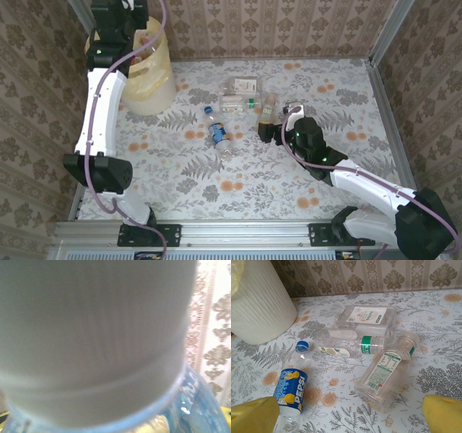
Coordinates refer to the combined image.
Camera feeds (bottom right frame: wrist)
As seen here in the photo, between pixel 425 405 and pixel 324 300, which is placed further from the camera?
pixel 324 300

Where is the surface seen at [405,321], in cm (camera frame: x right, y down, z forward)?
(15.3, -6.3, 37.2)

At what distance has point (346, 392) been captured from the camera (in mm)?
290

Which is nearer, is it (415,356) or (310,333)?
(415,356)

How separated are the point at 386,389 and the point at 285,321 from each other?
1.342ft

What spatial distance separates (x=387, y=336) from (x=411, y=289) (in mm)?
269

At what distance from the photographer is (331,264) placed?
20.65 inches

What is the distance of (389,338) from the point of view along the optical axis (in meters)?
0.328

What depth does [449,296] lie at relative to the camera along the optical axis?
0.390m

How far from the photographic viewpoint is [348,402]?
0.903ft

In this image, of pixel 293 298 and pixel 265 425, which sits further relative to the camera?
pixel 293 298

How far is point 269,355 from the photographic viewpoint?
17.36 inches

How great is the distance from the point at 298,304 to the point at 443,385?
22.74 inches

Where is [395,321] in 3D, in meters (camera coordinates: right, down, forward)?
(0.115, -0.059, 0.339)

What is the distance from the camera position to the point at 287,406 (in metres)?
0.246

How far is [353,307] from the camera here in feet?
1.270

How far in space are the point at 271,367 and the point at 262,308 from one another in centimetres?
17.1
